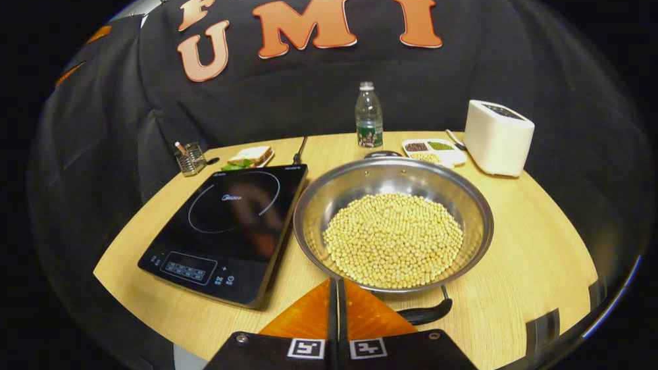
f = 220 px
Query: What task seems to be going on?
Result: It looks like a cooking task is being set up, perhaps handling the beans in the pan.
Query: Identify the one closer to the camera: the toaster seen at [497, 137] or the spot at pixel [266, 118]. Tell me briefly.
Result: The toaster seen at [497, 137], by the look of it.
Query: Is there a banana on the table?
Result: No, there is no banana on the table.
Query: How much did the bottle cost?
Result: I can't tell the bottle's price from the photo.
